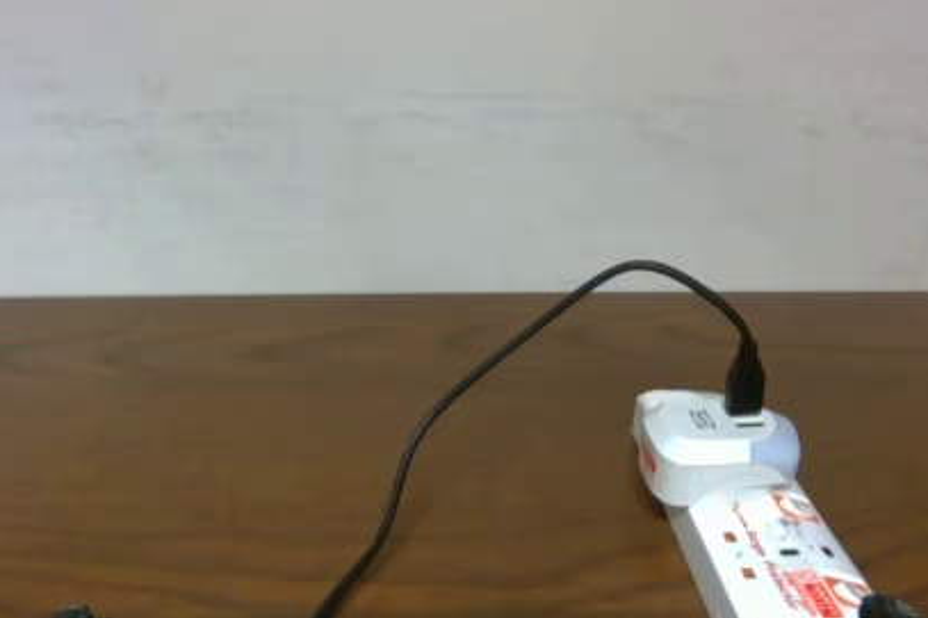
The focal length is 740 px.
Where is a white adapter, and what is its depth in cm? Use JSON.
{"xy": [776, 575], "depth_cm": 30.3}
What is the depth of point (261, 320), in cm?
57.0
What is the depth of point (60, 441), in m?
0.433
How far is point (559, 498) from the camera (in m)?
0.380
